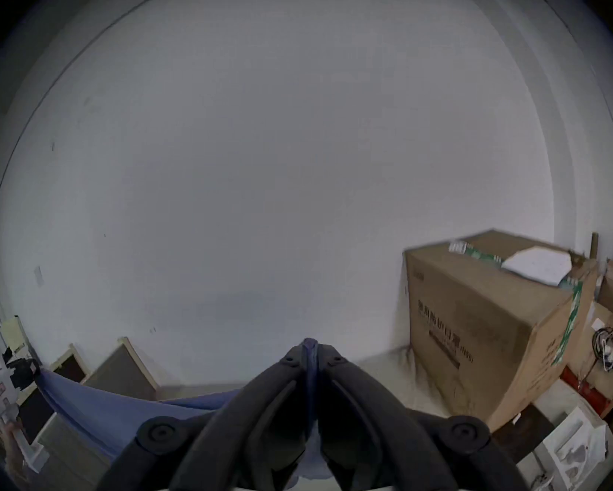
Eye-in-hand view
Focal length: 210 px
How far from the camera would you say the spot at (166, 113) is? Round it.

65 cm

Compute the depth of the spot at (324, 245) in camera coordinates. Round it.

78 cm

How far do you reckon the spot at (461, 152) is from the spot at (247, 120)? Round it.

87 cm

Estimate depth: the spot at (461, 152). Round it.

69 cm

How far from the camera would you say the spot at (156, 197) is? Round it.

72 cm

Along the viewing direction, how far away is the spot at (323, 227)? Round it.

76 cm

